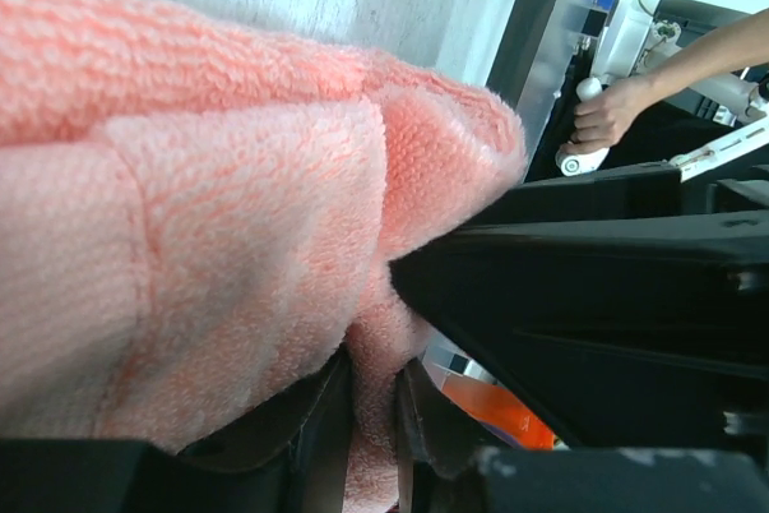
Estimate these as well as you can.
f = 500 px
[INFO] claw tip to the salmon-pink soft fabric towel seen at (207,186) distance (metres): 0.088
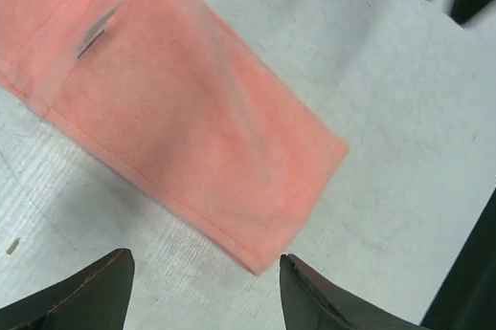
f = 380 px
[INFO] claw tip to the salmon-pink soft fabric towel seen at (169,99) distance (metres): 0.155
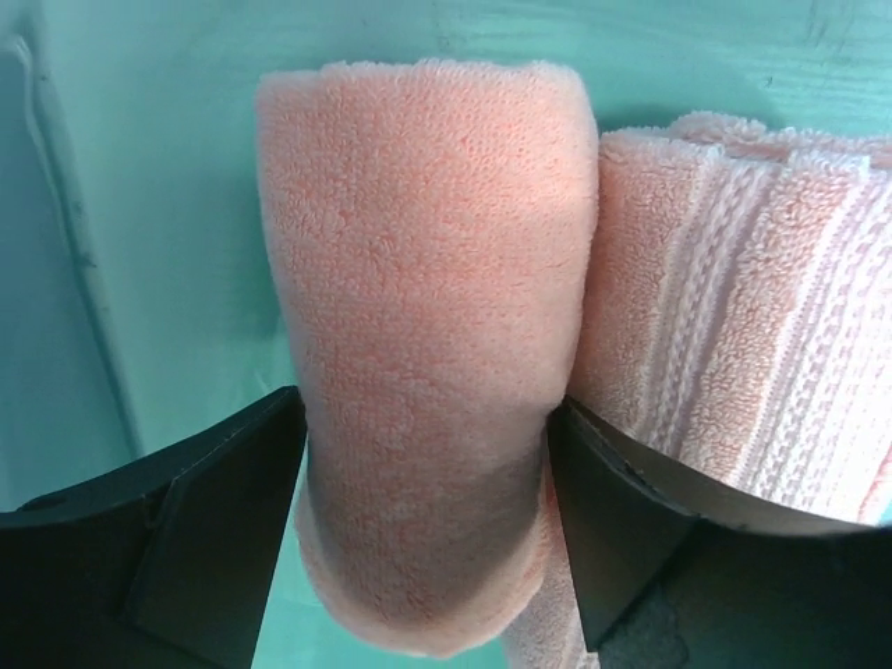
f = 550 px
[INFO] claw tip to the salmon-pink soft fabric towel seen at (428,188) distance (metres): 0.068
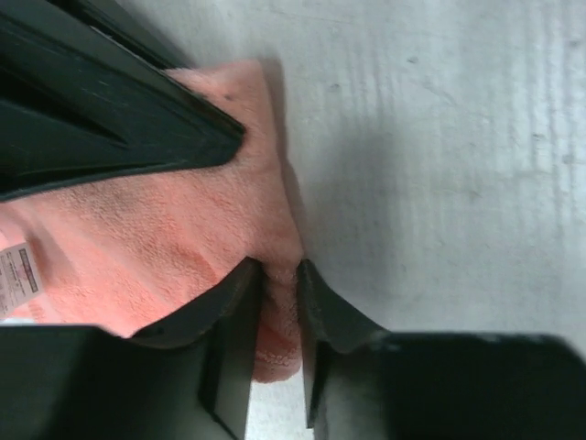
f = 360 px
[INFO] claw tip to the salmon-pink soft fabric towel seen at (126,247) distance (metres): 0.073
